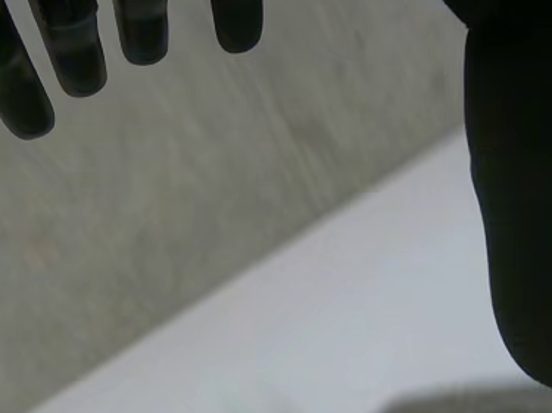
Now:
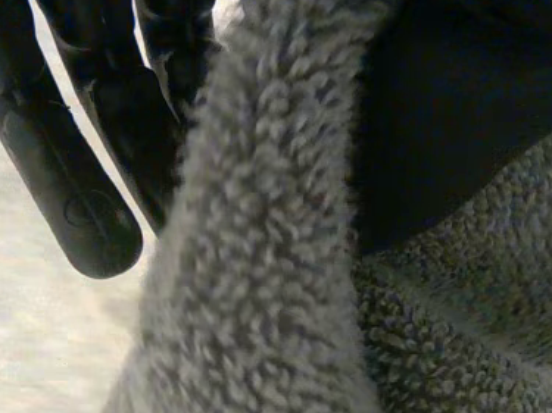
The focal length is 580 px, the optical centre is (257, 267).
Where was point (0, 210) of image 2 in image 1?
[209, 52]
